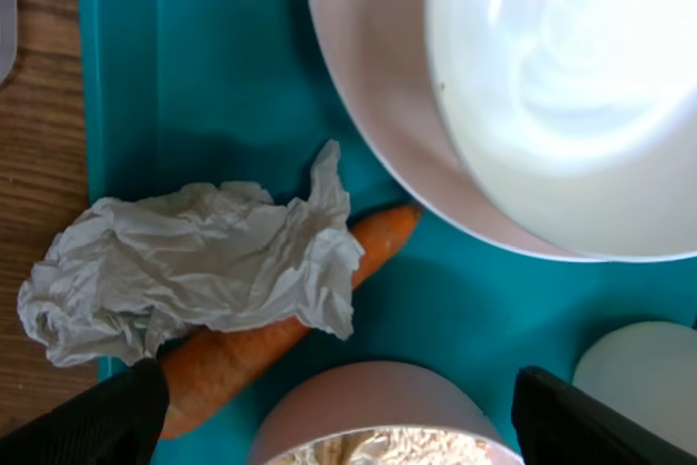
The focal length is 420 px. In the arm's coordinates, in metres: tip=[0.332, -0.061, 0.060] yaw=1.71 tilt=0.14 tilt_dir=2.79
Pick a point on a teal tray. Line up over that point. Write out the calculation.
Teal tray: at (186, 105)
Spot straight below the gripper: (333, 333)
Gap right in the picture ~ -0.045 m
Gap up in the picture ~ 0.058 m
Picture right, in the arm's axes = (cos(yaw), sin(yaw)) = (cos(1.71), sin(1.71)) = (-0.139, 0.990)
Picture up, in the arm's axes = (-sin(yaw), cos(yaw)) = (-0.990, -0.139)
Move = gap right * picture right + gap up * picture up = -0.045 * (-0.139, 0.990) + 0.058 * (-0.990, -0.139) = (-0.051, -0.053) m
Target = tip + move = (0.332, -0.061) + (-0.051, -0.053) = (0.281, -0.114) m
Distance to move = sqrt((-0.051)**2 + (-0.053)**2) = 0.074 m
Lined up to begin with (within 0.02 m)? 0.074 >= 0.02, so no
